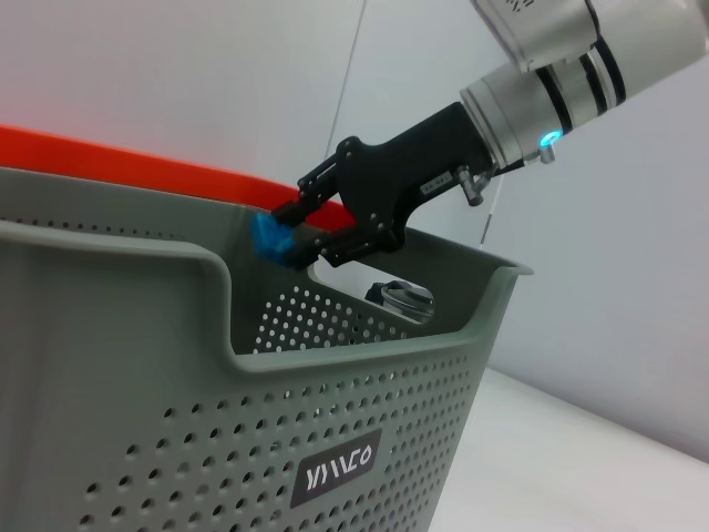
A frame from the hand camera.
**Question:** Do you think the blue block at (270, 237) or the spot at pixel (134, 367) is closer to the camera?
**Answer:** the spot at pixel (134, 367)

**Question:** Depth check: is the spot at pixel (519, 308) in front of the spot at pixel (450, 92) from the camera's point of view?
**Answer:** nope

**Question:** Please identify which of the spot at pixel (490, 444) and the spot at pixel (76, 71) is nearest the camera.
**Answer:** the spot at pixel (76, 71)

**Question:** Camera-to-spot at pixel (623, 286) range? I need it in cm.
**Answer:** ~86.4 cm

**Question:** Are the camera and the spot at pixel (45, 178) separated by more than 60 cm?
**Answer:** nope

